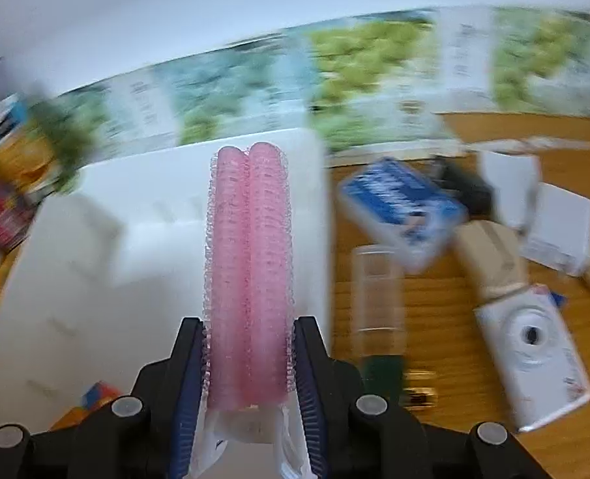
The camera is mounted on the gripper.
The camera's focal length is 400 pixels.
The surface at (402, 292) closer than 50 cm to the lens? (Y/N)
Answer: Y
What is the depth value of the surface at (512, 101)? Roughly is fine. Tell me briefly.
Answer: The surface at (512, 101) sits 37 cm from the camera.
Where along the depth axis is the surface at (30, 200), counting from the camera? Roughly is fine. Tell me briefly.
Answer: The surface at (30, 200) is at a depth of 43 cm.
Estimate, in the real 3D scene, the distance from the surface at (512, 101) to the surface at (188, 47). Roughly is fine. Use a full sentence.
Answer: As the crow flies, the surface at (512, 101) to the surface at (188, 47) is 35 cm.
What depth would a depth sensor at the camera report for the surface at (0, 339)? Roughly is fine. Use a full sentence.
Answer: Along the camera's viewing axis, the surface at (0, 339) is 23 cm out.
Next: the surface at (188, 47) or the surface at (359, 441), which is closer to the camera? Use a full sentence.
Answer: Of the surface at (188, 47) and the surface at (359, 441), the shallower in depth is the surface at (359, 441).
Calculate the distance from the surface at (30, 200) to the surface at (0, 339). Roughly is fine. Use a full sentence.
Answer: Measured point to point, the surface at (30, 200) and the surface at (0, 339) are 26 cm apart.
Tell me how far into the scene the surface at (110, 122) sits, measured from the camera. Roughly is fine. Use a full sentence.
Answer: From the lens, the surface at (110, 122) is about 45 cm away.
